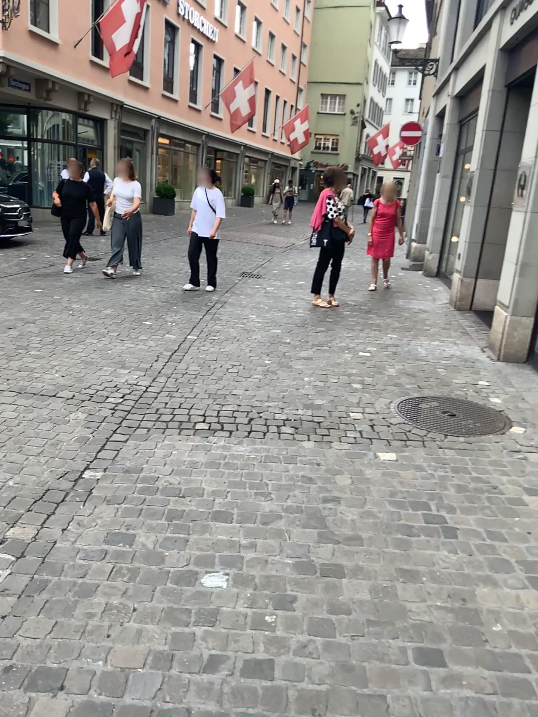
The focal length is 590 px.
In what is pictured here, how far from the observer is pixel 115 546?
7.60 feet

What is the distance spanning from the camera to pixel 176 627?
1.91 m

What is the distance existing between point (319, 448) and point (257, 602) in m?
1.36

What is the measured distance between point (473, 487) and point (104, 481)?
5.93ft

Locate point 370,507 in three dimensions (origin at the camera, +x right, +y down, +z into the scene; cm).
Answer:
(47, 71, 272)

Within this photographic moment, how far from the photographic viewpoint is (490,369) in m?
4.98

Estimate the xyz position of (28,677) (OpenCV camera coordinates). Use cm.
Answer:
(-67, 91, 166)

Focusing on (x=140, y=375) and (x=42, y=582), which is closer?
(x=42, y=582)

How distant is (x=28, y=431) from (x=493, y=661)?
2.52m

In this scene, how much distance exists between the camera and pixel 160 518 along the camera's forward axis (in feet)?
8.28

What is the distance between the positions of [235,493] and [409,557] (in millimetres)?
838

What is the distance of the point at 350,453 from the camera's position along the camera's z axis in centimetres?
328

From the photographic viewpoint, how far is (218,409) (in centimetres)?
380

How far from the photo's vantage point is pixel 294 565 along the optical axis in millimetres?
2264

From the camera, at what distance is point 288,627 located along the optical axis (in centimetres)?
194

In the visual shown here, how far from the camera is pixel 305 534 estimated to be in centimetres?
247

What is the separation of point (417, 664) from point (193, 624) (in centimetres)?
71

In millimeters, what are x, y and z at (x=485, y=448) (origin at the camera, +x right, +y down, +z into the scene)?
(1257, 566, 3449)

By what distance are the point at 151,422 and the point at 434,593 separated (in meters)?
1.94
